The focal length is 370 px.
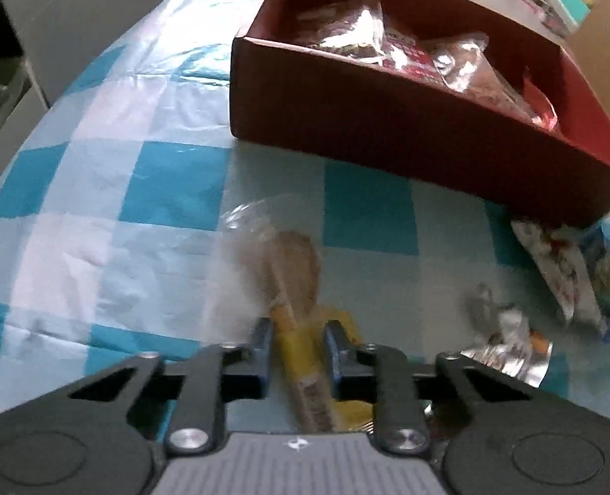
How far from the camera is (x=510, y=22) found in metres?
0.255

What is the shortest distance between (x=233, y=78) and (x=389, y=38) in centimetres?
14.4

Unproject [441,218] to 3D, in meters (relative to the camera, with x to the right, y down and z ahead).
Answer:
(0.081, -0.017, 0.210)

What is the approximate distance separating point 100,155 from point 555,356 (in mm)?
302

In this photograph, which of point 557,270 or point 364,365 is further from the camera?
point 557,270

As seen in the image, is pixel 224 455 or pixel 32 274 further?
pixel 32 274

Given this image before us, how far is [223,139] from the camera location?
20.8cm

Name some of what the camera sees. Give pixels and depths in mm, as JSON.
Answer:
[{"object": "yellow pack", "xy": [298, 345], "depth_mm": 147}, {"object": "checked cloth", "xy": [95, 176], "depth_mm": 186}, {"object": "red box", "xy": [418, 136], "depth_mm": 186}]

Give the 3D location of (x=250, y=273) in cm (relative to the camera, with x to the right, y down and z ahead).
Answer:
(-2.6, 1.3, 17.7)

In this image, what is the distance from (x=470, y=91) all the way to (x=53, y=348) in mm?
294

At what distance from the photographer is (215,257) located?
17.7 cm

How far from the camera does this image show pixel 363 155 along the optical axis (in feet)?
0.679

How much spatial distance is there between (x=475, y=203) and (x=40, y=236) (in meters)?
0.262

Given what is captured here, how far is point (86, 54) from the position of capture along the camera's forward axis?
36.1 cm

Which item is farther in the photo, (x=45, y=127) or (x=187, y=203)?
(x=45, y=127)

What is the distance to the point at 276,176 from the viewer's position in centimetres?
20.2

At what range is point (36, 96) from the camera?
0.934ft

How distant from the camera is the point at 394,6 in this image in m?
0.267
